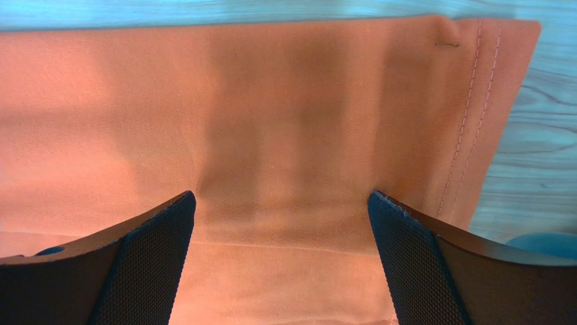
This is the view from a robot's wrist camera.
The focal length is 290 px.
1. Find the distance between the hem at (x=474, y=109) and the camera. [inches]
about 5.0in
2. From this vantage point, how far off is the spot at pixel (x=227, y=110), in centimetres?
about 14.0cm
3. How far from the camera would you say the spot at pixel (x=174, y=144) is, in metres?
about 0.150m
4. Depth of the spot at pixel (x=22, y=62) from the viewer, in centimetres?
about 14.0cm
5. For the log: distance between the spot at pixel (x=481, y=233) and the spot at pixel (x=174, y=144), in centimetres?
about 16.9cm
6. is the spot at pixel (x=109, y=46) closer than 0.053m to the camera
no
